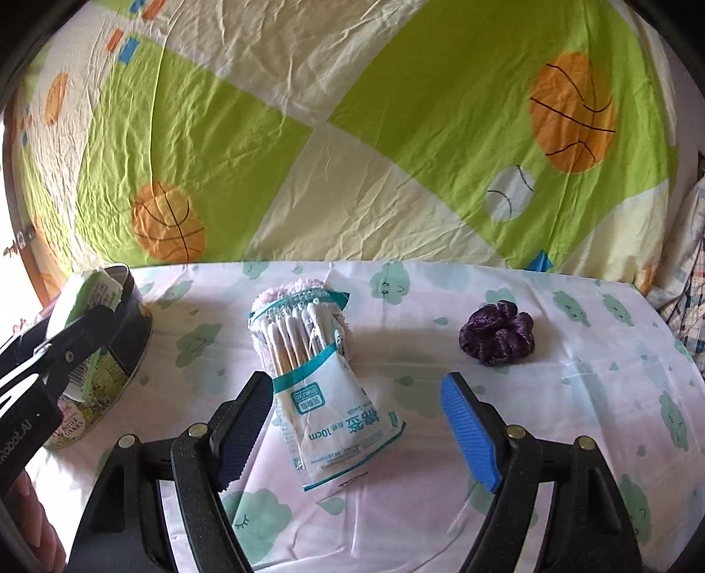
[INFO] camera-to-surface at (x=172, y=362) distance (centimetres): 21.2
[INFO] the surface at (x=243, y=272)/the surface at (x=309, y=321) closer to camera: surface at (x=309, y=321)
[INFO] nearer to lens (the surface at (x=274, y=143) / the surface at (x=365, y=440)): surface at (x=365, y=440)
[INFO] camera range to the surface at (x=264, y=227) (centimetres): 33.1
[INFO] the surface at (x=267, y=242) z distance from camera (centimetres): 34.6
